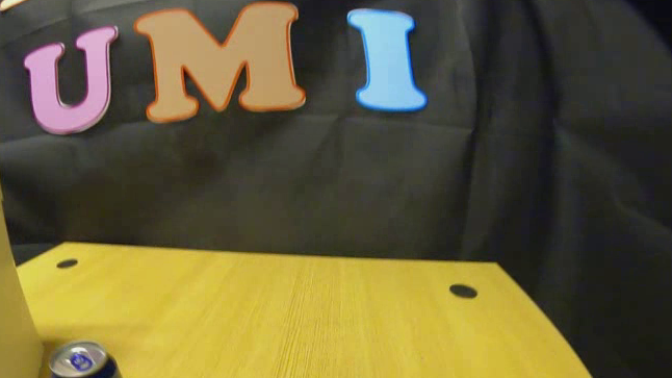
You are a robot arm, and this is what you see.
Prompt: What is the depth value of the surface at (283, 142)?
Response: Maybe 70.9 centimeters.

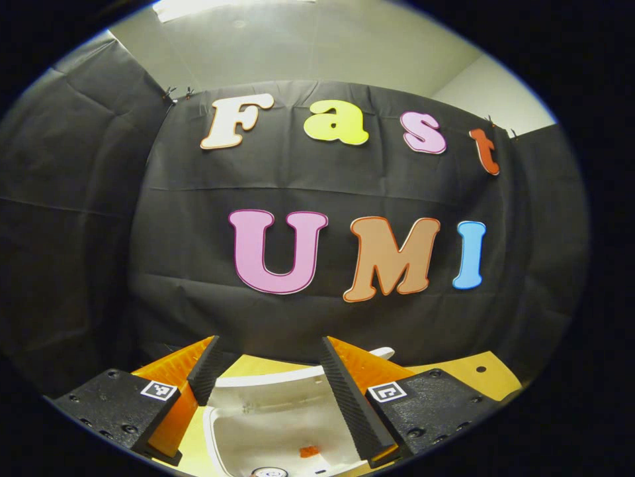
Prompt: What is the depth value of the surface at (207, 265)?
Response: Maybe 59.1 centimeters.

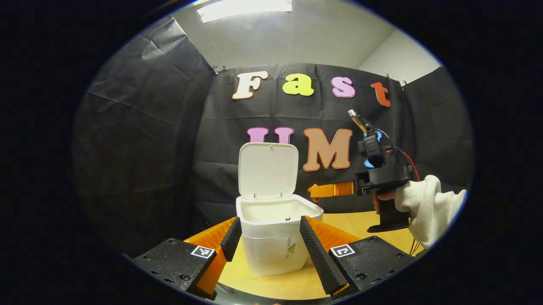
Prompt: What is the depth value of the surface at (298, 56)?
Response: Maybe 104.8 centimeters.

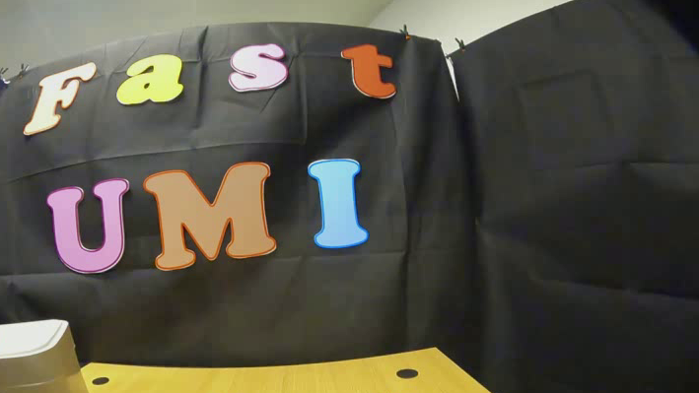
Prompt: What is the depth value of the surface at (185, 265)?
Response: Maybe 77.6 centimeters.

